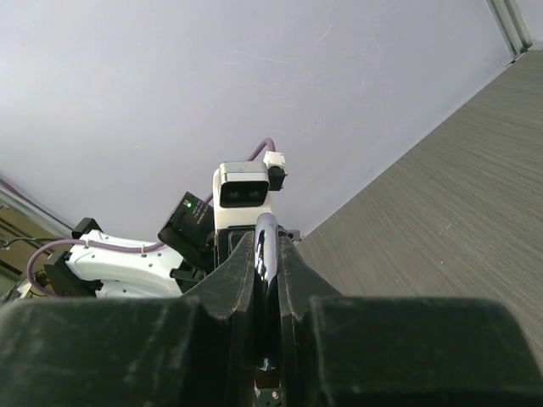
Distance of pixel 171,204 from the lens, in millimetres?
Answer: Roughly 786 millimetres.
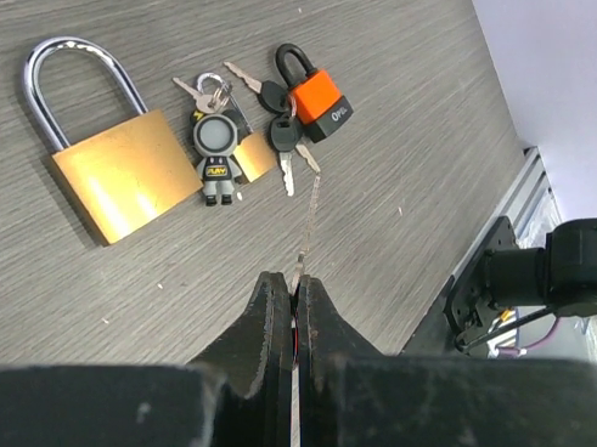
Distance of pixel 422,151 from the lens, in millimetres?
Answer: Roughly 488 millimetres.
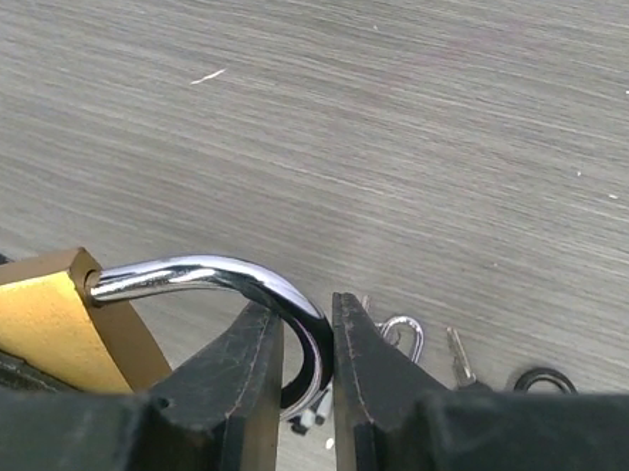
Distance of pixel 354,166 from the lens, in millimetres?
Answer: Roughly 333 millimetres.
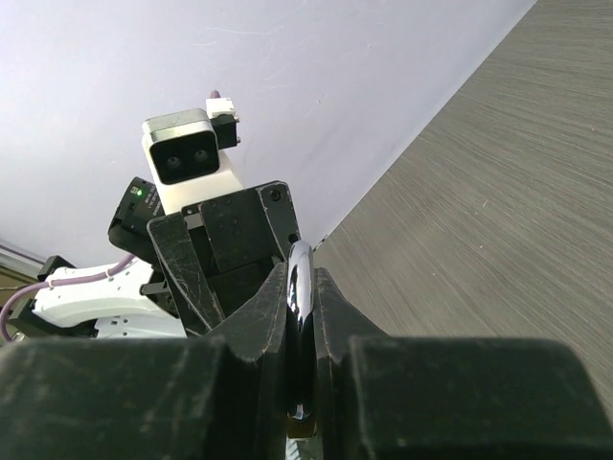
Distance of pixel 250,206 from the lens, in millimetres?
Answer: Roughly 242 millimetres.
